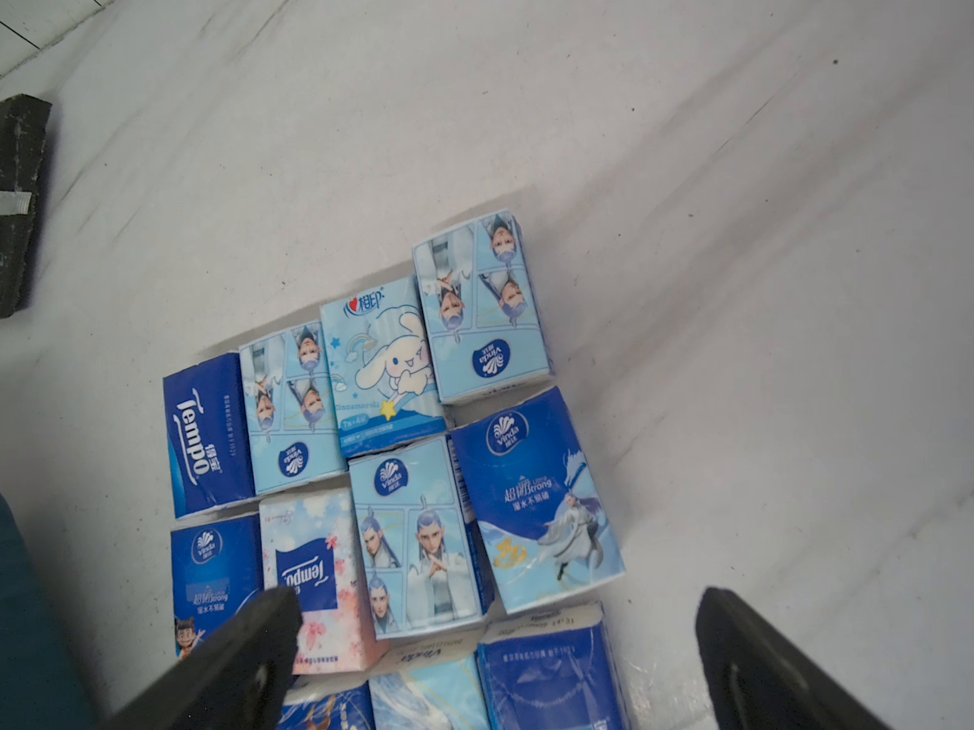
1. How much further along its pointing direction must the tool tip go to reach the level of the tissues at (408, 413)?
about 10 cm
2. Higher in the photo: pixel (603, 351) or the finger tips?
pixel (603, 351)
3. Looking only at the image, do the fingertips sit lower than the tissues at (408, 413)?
yes
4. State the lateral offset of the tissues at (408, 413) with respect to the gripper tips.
left by 4 cm
